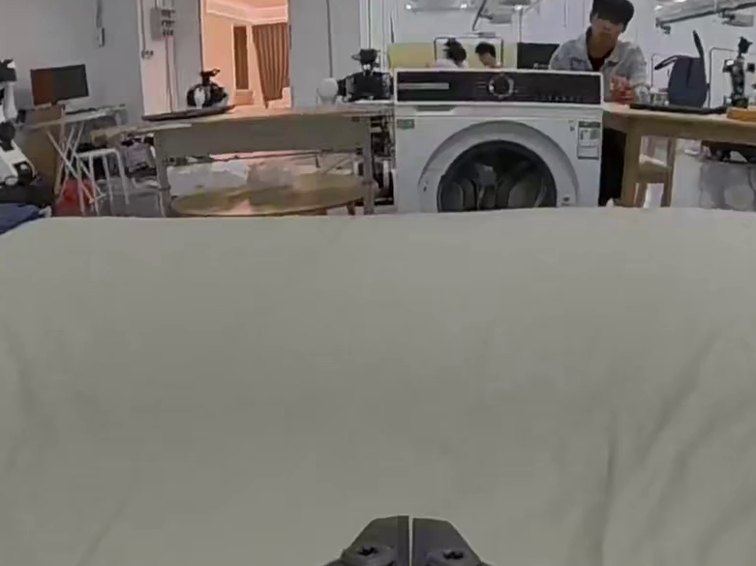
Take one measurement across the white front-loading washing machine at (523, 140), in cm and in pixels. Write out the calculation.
Real size ~ 57.9 cm
Endpoints: (395, 140), (601, 140)
Size in pixels = 601 - 395 = 206 px
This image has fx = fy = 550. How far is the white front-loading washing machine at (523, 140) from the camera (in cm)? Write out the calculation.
Distance = focal length * real size / size in pixels = 550 * 57.9 / 206 = 154.6 cm
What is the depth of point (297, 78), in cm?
607.4
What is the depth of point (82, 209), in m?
3.879
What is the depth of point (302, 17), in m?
5.828
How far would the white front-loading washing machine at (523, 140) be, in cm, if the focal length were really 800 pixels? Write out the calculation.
Distance = focal length * real size / size in pixels = 800 * 57.9 / 206 = 224.9 cm
